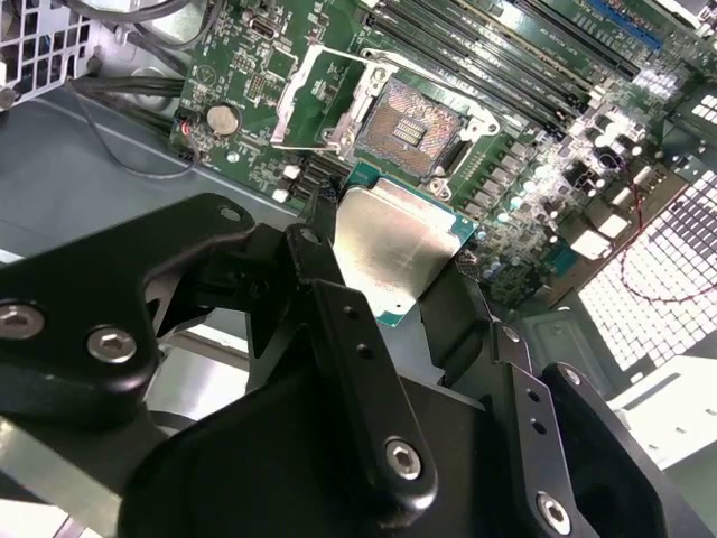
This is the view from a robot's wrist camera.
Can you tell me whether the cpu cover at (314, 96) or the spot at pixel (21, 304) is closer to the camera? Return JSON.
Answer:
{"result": "spot at pixel (21, 304)"}
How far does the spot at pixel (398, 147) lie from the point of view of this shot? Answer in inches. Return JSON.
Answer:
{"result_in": 11.8}
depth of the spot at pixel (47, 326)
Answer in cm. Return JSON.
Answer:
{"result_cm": 6.0}
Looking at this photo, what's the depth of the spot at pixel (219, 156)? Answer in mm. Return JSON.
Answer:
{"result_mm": 312}
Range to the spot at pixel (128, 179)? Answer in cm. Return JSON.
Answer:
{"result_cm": 26.9}
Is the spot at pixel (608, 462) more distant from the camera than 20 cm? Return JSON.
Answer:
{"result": false}
